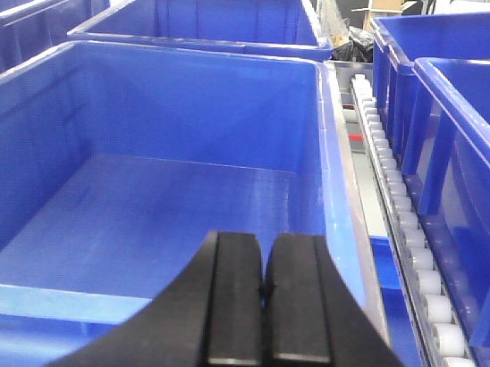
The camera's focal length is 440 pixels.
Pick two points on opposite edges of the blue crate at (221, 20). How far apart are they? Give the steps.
Physical size: about 34.4 cm
Edge pixels: (108, 10), (320, 29)
Size in the image = sqrt((320 - 108)^2 + (29 - 10)^2) = 213 px
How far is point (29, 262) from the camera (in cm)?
43.8
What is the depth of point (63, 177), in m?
0.556
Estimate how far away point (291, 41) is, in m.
1.018
